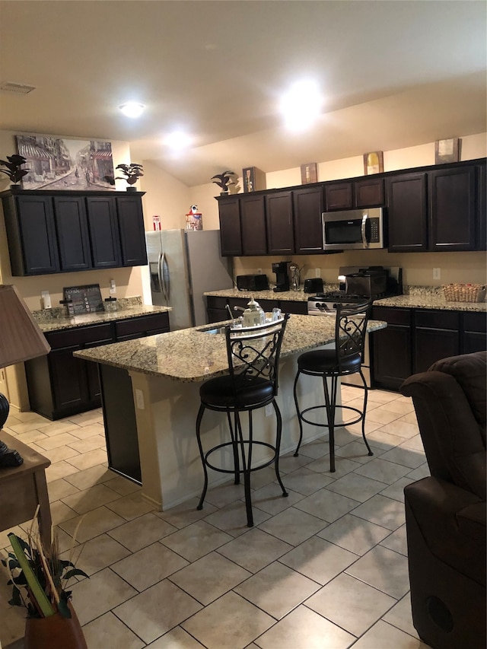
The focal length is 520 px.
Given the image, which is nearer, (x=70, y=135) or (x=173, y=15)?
(x=173, y=15)

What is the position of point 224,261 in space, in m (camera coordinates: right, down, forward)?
(-0.25, -0.86, 7.12)

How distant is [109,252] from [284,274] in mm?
2153

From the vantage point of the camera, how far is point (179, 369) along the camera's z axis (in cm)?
279

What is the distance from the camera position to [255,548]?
2664 mm

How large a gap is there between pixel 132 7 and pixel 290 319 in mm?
2418

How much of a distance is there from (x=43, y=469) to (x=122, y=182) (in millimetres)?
4159

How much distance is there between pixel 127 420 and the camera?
135 inches

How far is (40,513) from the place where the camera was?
7.36 feet

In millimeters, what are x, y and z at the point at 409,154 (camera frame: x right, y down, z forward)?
(1650, -1692, 5211)

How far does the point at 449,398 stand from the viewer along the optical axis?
1.87m

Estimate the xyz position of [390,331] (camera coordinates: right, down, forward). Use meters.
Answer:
(1.39, 0.06, 4.94)

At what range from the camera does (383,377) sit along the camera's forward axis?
5105mm

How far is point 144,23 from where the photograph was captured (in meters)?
2.65

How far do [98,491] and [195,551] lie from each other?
1021 millimetres

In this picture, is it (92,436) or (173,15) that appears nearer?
(173,15)

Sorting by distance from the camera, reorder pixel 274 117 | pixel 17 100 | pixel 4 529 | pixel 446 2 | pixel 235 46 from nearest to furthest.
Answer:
pixel 4 529, pixel 446 2, pixel 235 46, pixel 17 100, pixel 274 117

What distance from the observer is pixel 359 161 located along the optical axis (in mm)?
5641

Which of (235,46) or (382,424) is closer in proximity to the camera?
(235,46)

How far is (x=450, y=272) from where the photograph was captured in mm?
5059

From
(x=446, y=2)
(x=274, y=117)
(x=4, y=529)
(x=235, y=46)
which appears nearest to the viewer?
(x=4, y=529)

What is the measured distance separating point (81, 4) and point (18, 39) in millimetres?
563

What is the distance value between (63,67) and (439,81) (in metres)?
2.72
